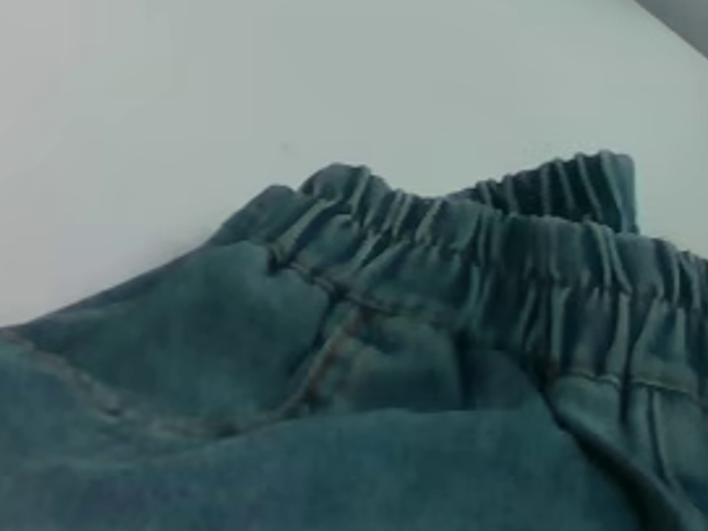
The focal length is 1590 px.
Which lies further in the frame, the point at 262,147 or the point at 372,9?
the point at 372,9

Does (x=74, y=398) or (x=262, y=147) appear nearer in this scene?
(x=74, y=398)

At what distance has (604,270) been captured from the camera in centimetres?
41.5

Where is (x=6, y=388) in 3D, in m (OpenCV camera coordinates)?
(-0.075, 0.026, 0.350)

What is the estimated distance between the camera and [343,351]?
41.0 centimetres

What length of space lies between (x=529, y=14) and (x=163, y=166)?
324 mm

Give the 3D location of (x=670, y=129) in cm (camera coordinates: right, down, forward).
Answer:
(14.8, -6.4, 74.0)

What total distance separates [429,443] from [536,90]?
0.353 m

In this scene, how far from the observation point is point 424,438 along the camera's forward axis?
0.367 m

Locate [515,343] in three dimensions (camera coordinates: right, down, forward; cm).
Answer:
(4.2, 2.0, 41.0)

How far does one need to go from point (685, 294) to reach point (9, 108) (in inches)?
7.94

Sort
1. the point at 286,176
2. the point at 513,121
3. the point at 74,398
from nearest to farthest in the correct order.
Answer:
the point at 74,398 → the point at 286,176 → the point at 513,121

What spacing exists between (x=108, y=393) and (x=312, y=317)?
65 millimetres

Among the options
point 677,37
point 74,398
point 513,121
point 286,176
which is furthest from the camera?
point 677,37

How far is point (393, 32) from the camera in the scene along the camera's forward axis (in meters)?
0.660

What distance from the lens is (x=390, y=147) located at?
0.576 meters

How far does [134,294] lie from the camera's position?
410mm

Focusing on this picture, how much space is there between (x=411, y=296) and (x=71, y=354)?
0.093 meters

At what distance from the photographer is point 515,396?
39.8 centimetres

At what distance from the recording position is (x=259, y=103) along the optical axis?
1.809 ft

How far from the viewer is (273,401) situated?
397mm

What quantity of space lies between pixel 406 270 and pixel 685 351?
7.7 centimetres
